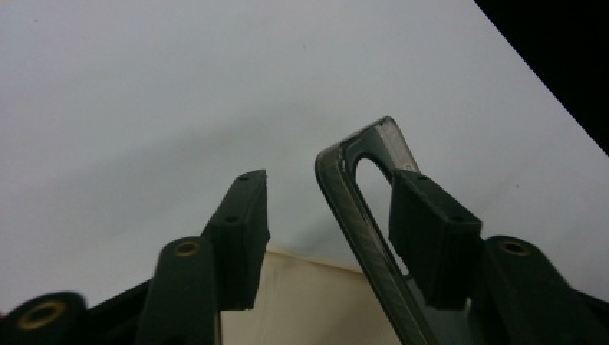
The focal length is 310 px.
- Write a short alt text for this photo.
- A robot gripper's two jaws are positioned around an upright item over a light background.
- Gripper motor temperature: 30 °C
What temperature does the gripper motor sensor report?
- 30 °C
- Please identify which of the point at (x=171, y=68) and the point at (x=589, y=168) is nearest the camera.
- the point at (x=171, y=68)
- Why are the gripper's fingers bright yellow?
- They aren't yellow; they're black.
- In this image, which is closer: the point at (x=359, y=209) or the point at (x=144, y=39)?
- the point at (x=359, y=209)
- So how far away from us is the point at (x=306, y=95) in this picture, in cm?
- 26.5 cm
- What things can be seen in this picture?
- Gripper fingers, a slotted object, a pale surface, a beige flat piece
- What's the camera depth reading for the point at (x=328, y=137), in cm?
- 25.7 cm
